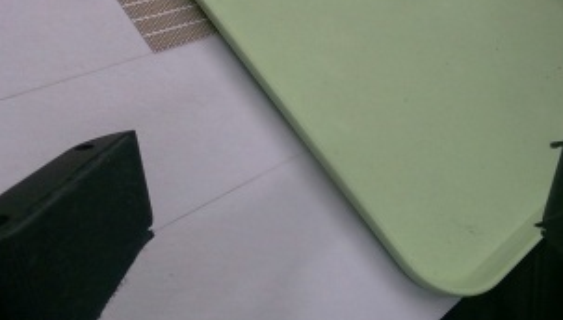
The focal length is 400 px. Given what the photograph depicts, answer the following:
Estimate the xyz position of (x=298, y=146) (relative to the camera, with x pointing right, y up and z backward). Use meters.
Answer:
(0.010, 0.007, -0.219)

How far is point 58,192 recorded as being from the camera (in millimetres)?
67

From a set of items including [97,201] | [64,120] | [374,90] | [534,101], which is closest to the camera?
[97,201]

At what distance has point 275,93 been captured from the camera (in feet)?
0.726

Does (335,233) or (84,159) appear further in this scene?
(335,233)

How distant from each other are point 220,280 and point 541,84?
0.261 meters

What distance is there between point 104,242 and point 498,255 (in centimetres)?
19.5

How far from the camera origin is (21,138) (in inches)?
7.59

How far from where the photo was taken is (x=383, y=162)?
21.9 cm

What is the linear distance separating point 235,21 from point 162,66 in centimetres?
5.3

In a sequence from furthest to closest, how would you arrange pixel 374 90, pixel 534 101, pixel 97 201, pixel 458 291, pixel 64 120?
pixel 534 101 → pixel 374 90 → pixel 64 120 → pixel 458 291 → pixel 97 201

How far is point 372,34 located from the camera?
269 millimetres

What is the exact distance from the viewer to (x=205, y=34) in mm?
246

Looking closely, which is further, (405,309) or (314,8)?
(314,8)

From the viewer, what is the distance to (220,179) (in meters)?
0.200

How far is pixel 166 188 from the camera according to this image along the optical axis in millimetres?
193

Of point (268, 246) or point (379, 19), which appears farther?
point (379, 19)

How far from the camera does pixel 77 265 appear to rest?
70mm

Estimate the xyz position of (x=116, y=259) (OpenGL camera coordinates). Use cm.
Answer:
(-3.1, -1.9, -7.9)

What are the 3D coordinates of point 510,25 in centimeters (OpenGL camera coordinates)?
(17.9, 10.6, -30.5)

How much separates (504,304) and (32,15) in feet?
0.944

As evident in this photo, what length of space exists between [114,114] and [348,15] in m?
0.161

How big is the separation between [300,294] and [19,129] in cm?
14.8
